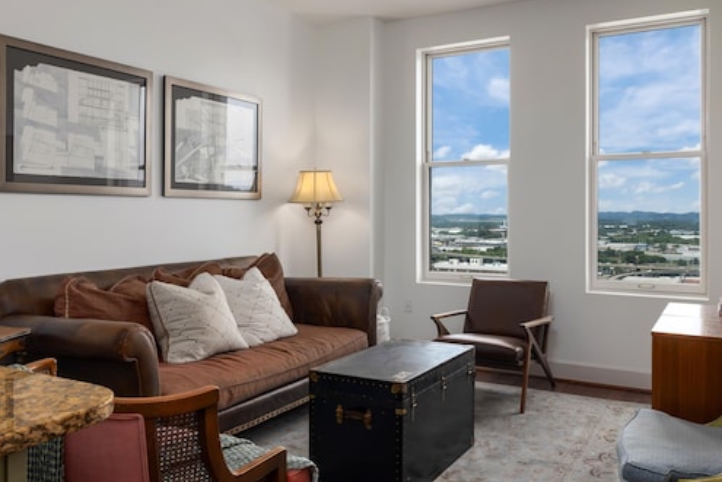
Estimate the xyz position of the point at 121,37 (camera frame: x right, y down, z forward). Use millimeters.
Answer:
(-1397, -1191, 3636)

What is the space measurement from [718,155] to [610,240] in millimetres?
924

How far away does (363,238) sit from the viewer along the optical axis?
510cm

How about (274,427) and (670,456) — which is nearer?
(670,456)

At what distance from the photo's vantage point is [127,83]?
3666mm

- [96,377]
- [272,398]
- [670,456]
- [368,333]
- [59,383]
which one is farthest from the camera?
[368,333]

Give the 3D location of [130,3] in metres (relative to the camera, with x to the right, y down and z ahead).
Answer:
(-1.37, -1.41, 3.68)

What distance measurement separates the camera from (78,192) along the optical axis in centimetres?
339

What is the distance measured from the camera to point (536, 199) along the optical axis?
15.3 ft

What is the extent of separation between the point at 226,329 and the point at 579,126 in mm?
2889

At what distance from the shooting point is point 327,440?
2743 millimetres

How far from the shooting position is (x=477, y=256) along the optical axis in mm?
5073

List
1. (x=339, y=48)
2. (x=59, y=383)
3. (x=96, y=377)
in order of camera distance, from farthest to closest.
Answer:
1. (x=339, y=48)
2. (x=96, y=377)
3. (x=59, y=383)

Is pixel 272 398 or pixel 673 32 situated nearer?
pixel 272 398

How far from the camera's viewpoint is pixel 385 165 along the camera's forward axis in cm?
528

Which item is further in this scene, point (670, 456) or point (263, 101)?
point (263, 101)

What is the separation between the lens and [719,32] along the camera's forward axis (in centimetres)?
400

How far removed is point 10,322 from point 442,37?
3.72 meters

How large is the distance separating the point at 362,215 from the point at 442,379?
7.82 feet

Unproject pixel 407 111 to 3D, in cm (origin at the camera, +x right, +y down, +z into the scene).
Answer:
(40, -109, 518)

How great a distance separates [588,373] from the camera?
4468 millimetres

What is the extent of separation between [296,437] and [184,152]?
1954mm

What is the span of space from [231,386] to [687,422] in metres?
1.97
